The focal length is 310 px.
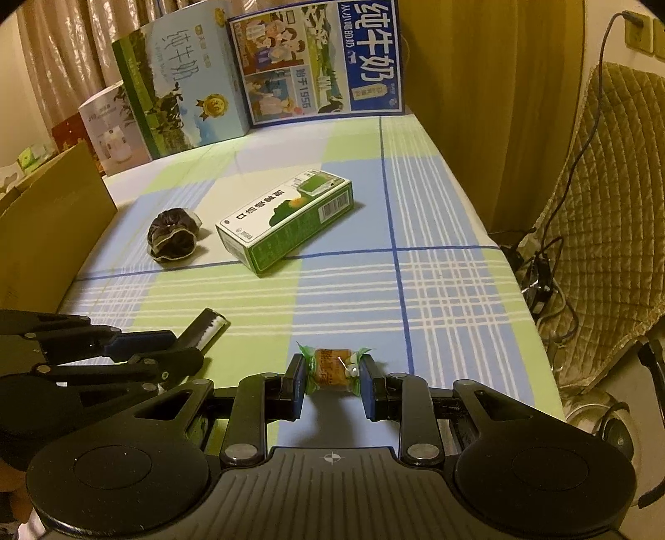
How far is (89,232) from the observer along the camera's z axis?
0.321m

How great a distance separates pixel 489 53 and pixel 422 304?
60.2 centimetres

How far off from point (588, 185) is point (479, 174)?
0.275 meters

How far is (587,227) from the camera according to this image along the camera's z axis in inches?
19.03

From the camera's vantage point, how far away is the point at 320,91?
1.500 ft

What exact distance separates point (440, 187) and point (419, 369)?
0.211m

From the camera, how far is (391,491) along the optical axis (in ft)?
0.153

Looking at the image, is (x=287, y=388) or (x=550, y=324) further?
(x=550, y=324)

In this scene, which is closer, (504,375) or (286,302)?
(504,375)

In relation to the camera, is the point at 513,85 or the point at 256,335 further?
the point at 513,85

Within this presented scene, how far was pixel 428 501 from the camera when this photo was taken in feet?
0.141

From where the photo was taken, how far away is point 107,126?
1.420ft

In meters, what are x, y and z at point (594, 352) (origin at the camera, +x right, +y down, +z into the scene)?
(0.535, 0.132, 0.454)

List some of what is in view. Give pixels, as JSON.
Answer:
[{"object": "clear green-ended wrapper", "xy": [331, 370]}]

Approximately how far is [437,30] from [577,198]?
17.89 inches

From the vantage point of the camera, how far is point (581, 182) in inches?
18.87

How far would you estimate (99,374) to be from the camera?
11.0cm

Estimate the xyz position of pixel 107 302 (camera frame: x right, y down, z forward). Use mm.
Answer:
(-225, 15, 253)
